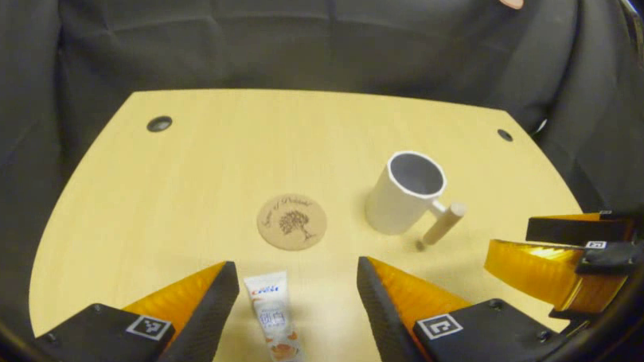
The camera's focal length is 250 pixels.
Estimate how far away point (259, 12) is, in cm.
59.9
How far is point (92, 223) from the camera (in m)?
0.278
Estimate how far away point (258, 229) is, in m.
0.327
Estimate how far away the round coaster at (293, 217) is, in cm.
35.7
